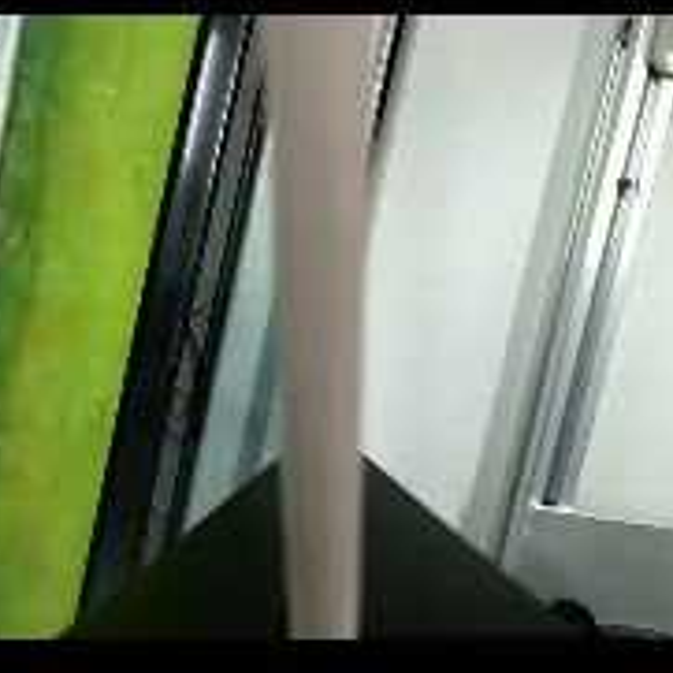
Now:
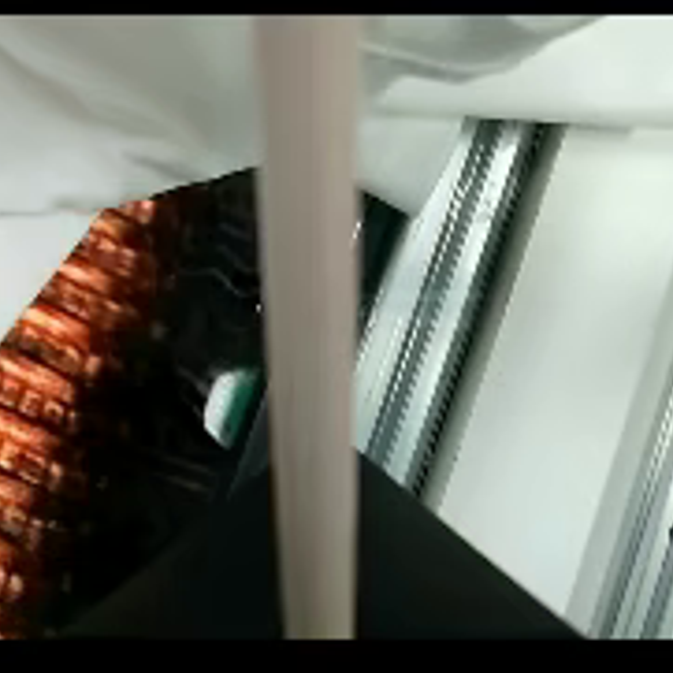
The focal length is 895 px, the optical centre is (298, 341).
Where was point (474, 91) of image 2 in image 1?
out of view
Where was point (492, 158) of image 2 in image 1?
out of view
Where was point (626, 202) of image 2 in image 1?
out of view
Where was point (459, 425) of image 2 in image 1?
[399, 85]
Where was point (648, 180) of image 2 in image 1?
out of view
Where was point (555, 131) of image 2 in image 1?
out of view
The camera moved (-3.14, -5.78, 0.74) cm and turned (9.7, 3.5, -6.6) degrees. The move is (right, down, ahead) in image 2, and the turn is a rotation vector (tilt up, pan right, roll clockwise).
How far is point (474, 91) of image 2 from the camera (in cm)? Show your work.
Same point in image 1: out of view, so can't triangulate
Depth by eye: about 25.7 cm
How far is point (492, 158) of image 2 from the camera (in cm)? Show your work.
Same point in image 1: out of view, so can't triangulate
Depth by eye: about 29.3 cm
